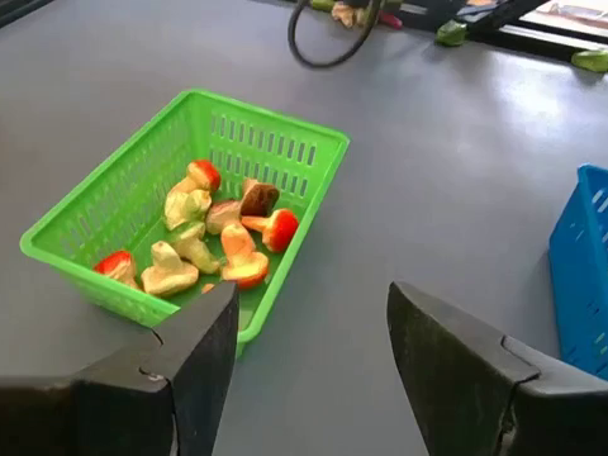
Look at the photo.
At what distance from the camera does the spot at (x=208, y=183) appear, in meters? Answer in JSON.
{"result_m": 0.261}

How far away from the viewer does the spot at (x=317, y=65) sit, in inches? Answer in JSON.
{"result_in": 16.9}

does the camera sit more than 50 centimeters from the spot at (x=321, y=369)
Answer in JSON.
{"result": false}

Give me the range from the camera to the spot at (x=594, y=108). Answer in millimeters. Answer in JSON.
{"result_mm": 444}

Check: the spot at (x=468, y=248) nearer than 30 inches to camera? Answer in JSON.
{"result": true}

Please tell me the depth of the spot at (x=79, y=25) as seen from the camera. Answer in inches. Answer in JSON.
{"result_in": 16.8}

